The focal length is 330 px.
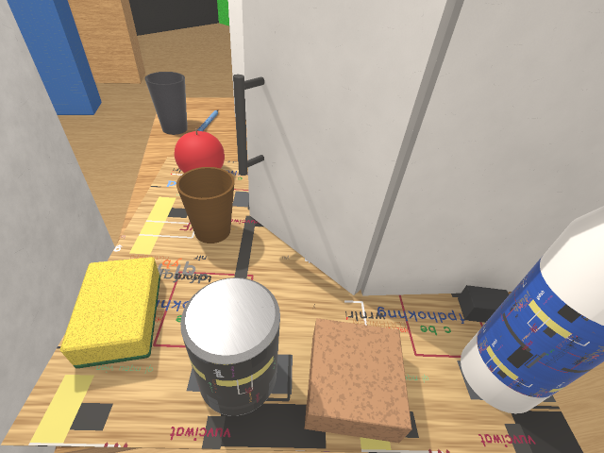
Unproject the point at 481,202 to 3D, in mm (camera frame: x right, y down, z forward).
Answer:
(173, -23, 315)

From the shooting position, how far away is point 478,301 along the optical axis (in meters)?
0.376

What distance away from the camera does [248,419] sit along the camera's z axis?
293 millimetres

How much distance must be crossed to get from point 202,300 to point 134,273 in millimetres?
148

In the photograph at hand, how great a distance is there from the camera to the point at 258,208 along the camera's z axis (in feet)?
1.525

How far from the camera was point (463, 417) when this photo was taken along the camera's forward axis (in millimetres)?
309

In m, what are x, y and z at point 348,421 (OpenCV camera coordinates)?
(0.038, 0.158, 0.266)

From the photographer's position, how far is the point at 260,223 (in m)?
0.481

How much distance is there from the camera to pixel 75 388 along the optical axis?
11.84 inches

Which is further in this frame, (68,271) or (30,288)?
(68,271)

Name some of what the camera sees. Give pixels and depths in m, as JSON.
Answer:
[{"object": "cup", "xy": [169, 100], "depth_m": 0.609}, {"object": "sponge", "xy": [113, 313], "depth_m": 0.319}, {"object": "can", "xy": [233, 343], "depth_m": 0.229}, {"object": "block", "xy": [480, 302], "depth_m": 0.375}]

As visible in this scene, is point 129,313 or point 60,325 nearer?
point 129,313

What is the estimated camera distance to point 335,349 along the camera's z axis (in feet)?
1.010

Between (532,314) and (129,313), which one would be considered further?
(129,313)

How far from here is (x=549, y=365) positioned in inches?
10.11

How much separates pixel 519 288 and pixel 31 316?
0.804 metres

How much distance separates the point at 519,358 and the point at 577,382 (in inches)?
41.73

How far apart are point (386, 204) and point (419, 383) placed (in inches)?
7.24
